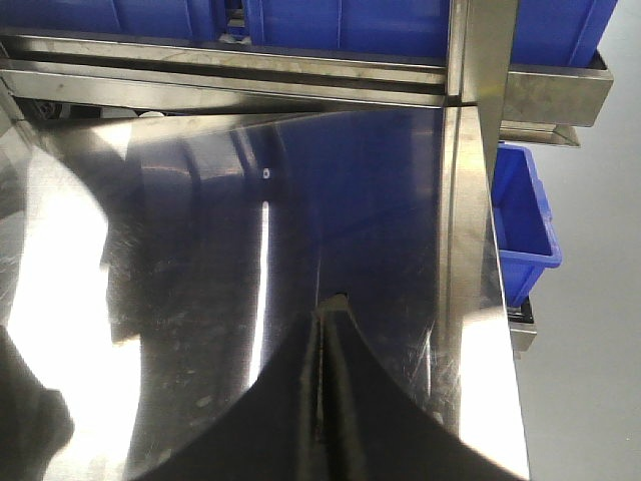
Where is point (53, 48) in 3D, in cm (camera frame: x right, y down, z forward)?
(-35.3, -23.2, 66.4)

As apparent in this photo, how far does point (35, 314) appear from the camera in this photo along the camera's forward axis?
0.427 metres

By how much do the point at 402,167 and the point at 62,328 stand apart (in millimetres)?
348

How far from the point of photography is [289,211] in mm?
490

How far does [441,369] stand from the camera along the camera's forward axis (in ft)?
1.150

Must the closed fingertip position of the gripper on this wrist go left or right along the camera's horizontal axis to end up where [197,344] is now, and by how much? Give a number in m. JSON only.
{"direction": "left", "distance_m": 0.095}

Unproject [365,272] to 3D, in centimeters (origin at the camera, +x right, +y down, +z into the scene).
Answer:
(3.8, 4.1, 42.2)

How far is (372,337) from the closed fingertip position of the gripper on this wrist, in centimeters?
26.4

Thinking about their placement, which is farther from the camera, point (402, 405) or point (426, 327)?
point (426, 327)

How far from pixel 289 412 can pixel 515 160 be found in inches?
48.32

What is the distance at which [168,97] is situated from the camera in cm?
65.4

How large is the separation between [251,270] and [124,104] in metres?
0.364

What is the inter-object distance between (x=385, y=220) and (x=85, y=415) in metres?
0.287

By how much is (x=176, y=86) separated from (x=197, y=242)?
0.877 ft

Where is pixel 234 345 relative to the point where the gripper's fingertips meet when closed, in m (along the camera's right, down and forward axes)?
(-0.066, 0.064, 0.263)

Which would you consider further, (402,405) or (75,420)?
(75,420)

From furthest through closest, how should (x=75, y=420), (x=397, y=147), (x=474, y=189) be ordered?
1. (x=397, y=147)
2. (x=474, y=189)
3. (x=75, y=420)

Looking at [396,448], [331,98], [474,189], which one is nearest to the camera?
[396,448]

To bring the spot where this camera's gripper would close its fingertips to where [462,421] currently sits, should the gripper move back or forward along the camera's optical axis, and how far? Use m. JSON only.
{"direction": "forward", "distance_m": 0.203}

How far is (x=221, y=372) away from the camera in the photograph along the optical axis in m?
0.367

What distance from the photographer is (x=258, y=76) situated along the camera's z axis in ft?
2.127

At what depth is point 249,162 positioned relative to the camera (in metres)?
0.557

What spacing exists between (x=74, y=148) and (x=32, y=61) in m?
0.156

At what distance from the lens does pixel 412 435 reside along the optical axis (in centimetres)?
6.9

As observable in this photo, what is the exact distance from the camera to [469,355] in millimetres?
355

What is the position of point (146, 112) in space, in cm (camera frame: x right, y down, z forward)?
(-23.3, -14.9, 67.2)

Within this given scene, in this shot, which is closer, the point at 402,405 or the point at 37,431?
the point at 402,405
